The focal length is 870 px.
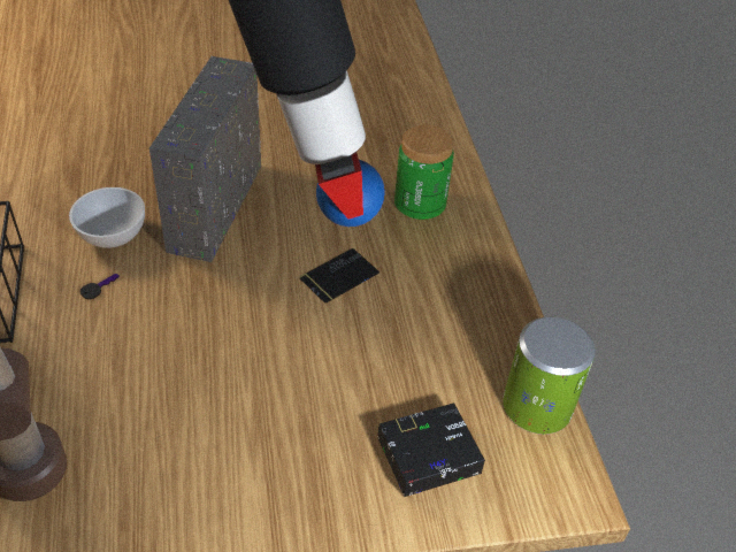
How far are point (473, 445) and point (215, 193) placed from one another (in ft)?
1.387

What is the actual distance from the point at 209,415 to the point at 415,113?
60.5cm

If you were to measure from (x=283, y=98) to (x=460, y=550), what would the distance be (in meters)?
0.467

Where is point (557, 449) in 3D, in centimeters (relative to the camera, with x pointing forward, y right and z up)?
(91.7, 19.6, -17.9)

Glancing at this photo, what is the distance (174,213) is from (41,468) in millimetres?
341

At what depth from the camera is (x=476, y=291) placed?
1067 mm

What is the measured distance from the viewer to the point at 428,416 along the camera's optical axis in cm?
90.3

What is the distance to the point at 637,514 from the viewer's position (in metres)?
1.847

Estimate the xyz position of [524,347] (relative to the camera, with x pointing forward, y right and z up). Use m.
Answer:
(0.867, 0.154, -0.071)

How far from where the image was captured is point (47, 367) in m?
0.953

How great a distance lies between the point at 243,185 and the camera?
1143 millimetres

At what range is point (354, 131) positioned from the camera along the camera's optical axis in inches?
25.29

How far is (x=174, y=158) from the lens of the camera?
3.173ft

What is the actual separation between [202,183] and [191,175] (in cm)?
1.6

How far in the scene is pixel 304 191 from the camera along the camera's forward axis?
1.179m

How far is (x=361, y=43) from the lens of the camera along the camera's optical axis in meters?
1.443

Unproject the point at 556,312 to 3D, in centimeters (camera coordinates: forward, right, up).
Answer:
(222.8, 47.2, -9.1)

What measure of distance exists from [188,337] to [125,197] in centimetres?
23.2
